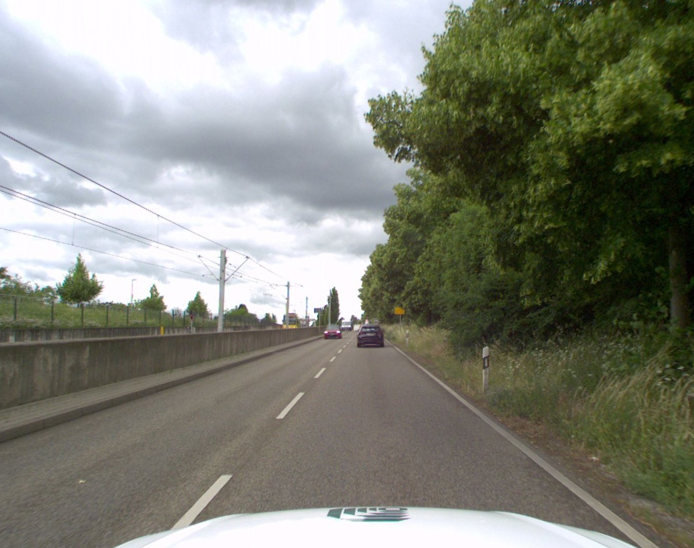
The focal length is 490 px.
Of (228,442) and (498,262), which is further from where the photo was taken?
(498,262)

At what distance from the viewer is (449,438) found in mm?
6272

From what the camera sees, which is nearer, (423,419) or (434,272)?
(423,419)

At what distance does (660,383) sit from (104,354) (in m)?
10.7

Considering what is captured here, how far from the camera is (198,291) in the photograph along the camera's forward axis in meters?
70.1

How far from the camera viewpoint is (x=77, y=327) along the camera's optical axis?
2612 centimetres

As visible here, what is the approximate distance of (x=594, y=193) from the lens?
804 centimetres

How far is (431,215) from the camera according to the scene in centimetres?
2180

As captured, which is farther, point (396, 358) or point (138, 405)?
point (396, 358)

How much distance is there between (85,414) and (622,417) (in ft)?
27.5

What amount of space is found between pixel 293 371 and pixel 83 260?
33093mm

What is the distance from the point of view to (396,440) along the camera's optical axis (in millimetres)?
6316

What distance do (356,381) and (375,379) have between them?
0.74 m

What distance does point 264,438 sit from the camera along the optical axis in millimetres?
6575

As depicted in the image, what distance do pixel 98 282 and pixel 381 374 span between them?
34458 mm

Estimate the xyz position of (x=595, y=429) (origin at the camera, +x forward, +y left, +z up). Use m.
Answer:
(5.67, -3.00, -1.85)

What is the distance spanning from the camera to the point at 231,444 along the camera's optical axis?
622 centimetres

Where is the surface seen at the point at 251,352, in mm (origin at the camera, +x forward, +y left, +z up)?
(23779, 4631, -3822)

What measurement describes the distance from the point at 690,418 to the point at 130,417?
7934 mm

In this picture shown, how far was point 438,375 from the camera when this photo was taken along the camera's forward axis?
14205 mm

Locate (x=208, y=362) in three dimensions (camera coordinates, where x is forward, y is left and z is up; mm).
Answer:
(17616, 4969, -3181)

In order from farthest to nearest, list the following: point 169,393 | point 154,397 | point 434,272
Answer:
point 434,272
point 169,393
point 154,397

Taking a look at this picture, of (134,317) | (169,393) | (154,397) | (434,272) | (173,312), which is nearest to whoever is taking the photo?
(154,397)
